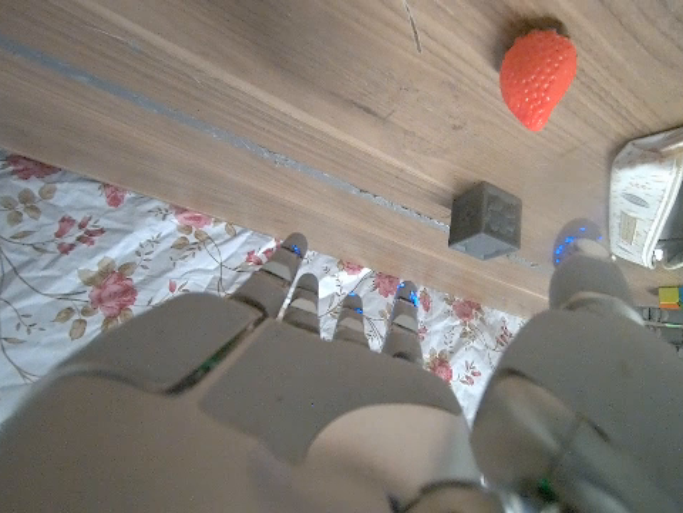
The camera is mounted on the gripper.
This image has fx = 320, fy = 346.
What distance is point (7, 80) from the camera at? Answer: 34.3 centimeters
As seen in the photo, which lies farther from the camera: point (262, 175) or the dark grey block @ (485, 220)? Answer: point (262, 175)
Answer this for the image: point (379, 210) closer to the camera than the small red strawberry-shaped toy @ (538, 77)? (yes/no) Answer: no
